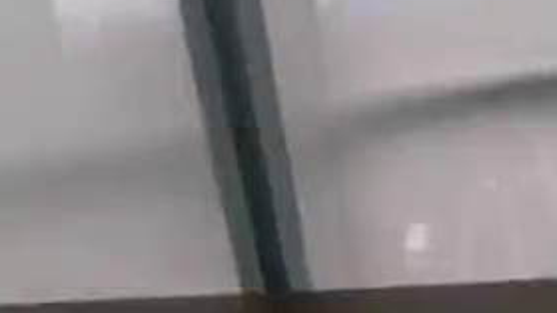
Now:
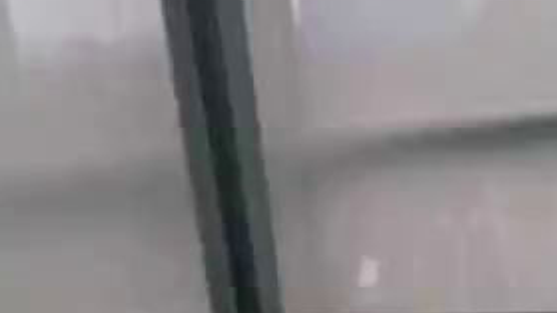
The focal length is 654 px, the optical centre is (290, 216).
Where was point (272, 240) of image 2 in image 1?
[296, 211]
